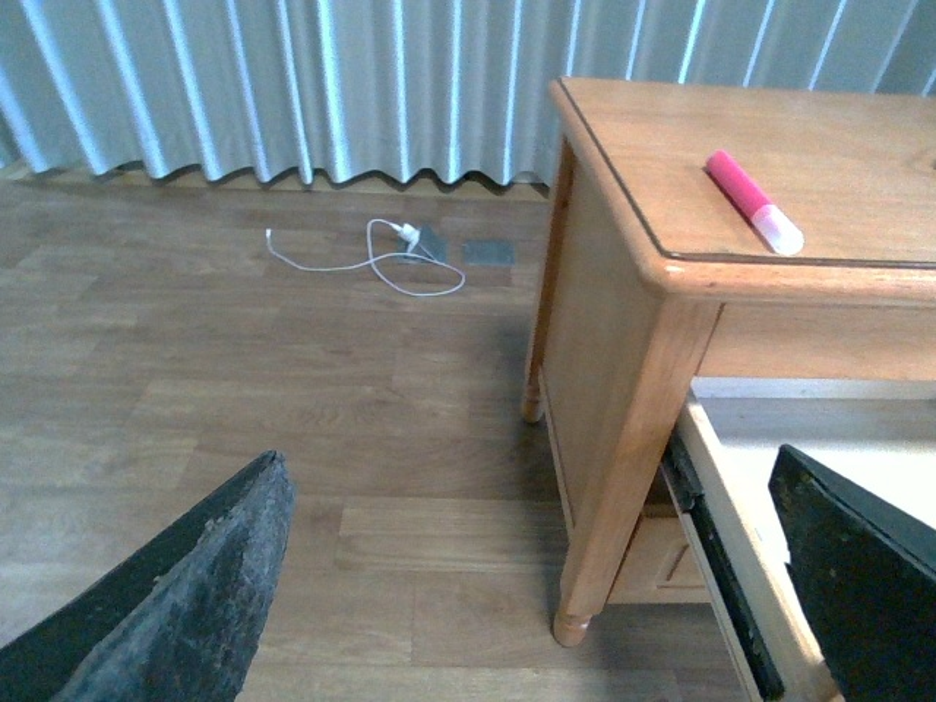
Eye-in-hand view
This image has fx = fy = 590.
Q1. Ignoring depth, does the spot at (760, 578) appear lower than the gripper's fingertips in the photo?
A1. yes

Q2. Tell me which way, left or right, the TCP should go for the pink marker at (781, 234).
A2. right

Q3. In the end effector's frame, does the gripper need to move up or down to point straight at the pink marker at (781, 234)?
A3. down

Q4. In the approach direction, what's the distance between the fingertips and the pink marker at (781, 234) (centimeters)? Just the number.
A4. 24.3

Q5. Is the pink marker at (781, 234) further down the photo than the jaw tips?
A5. no

